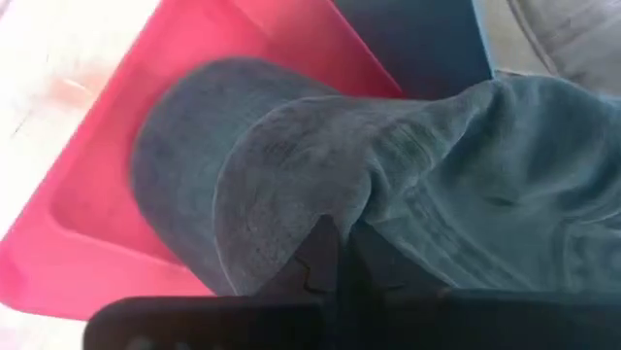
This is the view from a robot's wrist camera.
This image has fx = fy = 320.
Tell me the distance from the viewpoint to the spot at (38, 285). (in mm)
Approx. 170 mm.
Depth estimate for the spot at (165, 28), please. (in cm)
Approx. 18.0 cm.
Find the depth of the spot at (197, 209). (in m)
Approx. 0.167 m.
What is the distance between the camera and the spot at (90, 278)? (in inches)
Approx. 7.3 in.
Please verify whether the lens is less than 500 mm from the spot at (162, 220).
Yes.
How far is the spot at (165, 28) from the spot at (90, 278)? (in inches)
Approx. 6.0 in.
